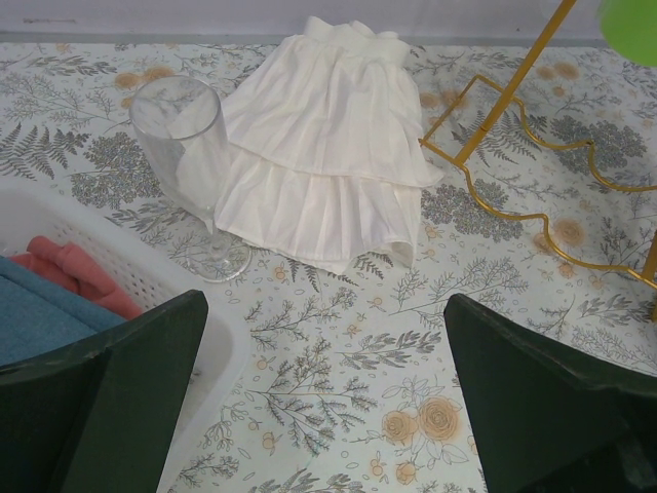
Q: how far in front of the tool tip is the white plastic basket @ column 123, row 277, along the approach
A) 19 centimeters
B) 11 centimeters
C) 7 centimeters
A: B
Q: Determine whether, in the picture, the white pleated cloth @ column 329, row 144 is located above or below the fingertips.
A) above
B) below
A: A
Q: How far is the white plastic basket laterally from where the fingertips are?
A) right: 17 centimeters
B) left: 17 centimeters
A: B
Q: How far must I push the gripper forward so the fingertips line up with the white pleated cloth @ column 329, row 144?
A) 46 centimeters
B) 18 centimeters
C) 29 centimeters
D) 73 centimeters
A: C
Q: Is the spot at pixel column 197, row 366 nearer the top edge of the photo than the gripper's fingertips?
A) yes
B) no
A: B
